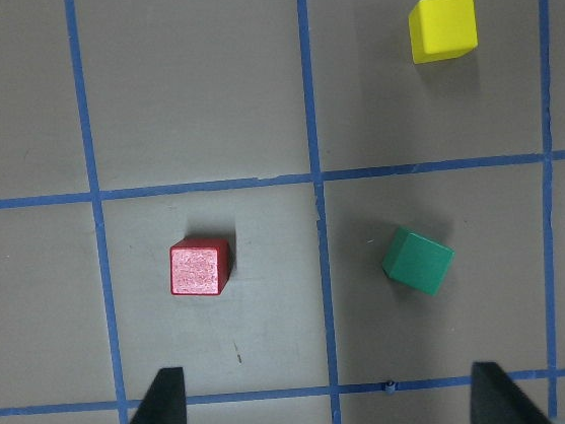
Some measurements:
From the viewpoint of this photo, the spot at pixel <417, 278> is 45.9 cm away.
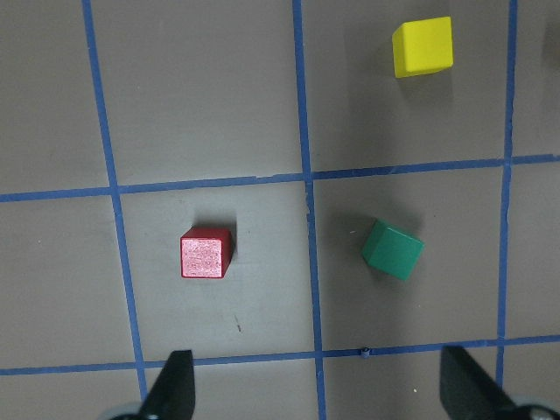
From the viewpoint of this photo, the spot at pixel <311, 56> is 47.1 cm away.
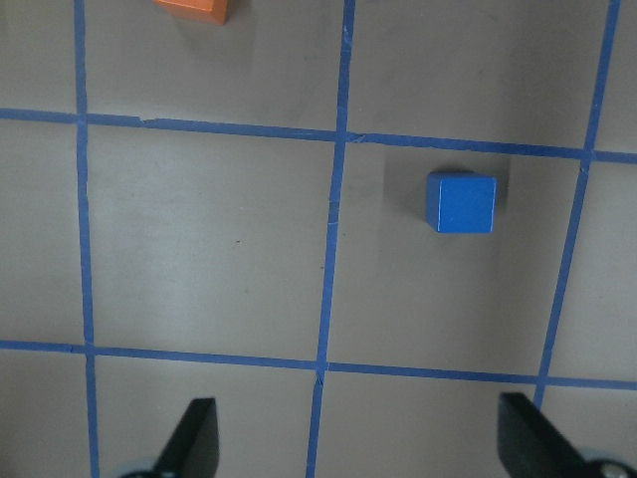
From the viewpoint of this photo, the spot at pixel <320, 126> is 43.9 cm away.
